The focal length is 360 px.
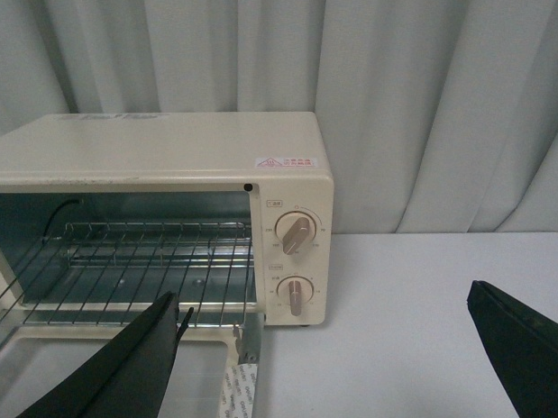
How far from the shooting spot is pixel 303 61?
0.440 m

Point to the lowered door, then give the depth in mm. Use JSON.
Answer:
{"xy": [192, 382], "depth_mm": 352}

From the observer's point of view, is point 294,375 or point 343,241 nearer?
point 294,375

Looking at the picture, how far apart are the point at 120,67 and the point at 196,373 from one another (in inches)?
14.44

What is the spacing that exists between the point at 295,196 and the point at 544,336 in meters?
0.235

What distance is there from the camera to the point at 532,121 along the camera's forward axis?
18.16 inches

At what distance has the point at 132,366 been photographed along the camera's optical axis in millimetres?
74

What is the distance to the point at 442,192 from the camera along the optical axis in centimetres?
51.3

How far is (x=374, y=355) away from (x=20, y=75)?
529 mm

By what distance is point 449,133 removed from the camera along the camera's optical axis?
1.490ft

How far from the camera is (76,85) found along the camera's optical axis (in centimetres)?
46.5

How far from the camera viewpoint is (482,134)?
0.450 metres

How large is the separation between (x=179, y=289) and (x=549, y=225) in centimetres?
57.2

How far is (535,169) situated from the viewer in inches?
19.78

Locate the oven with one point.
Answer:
(163, 173)

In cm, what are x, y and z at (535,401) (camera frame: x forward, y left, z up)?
(7.8, -5.6, -4.2)

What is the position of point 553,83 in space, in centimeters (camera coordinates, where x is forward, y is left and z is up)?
(43.4, -33.5, 15.4)

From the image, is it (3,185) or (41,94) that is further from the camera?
(41,94)

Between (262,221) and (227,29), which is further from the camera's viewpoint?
(227,29)
